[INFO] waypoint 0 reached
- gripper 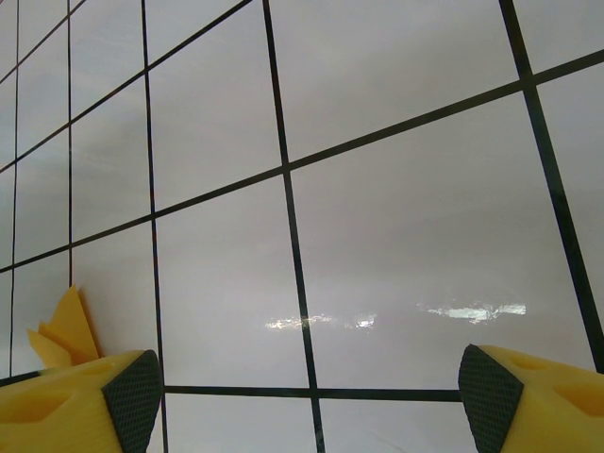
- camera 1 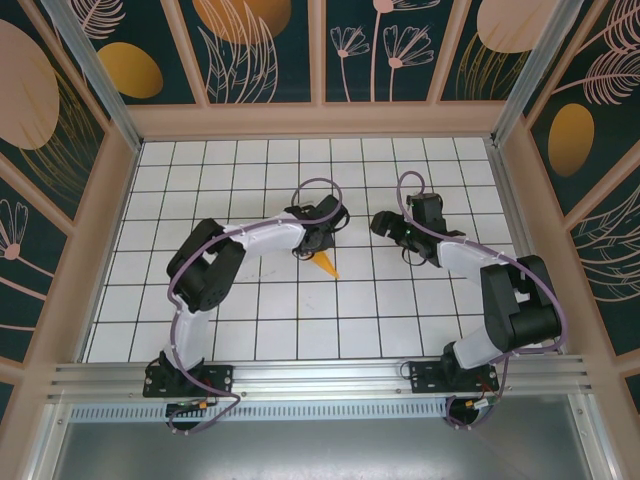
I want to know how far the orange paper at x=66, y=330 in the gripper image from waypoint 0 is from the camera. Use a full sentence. The estimated depth of the orange paper at x=66, y=330 in the gripper image from waypoint 0 from the camera is 266 millimetres.
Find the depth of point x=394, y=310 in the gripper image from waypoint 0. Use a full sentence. Point x=394, y=310 in the gripper image from waypoint 0 has a depth from the camera of 142 millimetres.
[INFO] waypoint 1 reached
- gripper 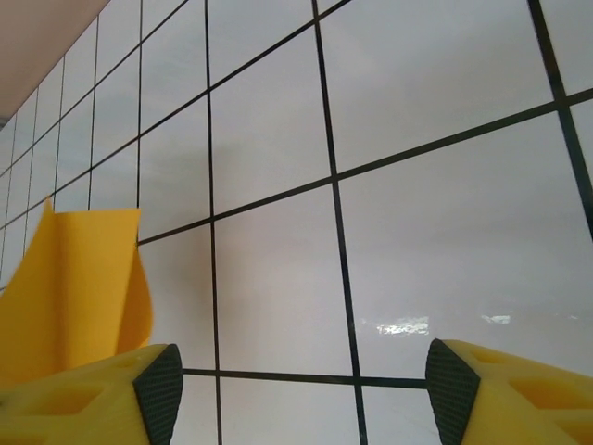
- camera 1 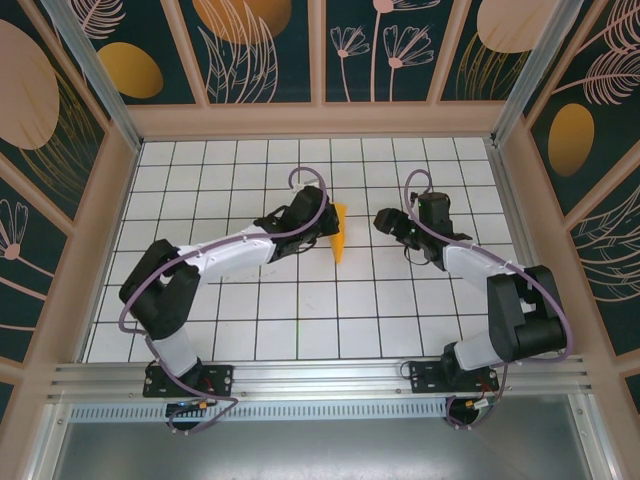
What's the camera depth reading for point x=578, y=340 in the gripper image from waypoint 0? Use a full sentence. In camera coordinates, point x=578, y=340 in the gripper image from waypoint 0 has a depth of 111 millimetres.
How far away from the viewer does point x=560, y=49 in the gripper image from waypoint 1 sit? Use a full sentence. In camera coordinates, point x=560, y=49 in the gripper image from waypoint 1 has a depth of 137 millimetres.
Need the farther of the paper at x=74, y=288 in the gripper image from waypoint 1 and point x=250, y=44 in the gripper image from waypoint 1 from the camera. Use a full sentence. For the paper at x=74, y=288 in the gripper image from waypoint 1 versus point x=250, y=44 in the gripper image from waypoint 1, the deeper object is point x=250, y=44 in the gripper image from waypoint 1.
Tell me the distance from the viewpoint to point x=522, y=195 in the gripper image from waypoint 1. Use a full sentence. The camera is separated from point x=522, y=195 in the gripper image from waypoint 1 by 138 millimetres.
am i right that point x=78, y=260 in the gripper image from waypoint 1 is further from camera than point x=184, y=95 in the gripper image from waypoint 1 No
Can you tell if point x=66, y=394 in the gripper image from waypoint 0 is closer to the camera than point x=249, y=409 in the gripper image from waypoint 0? Yes
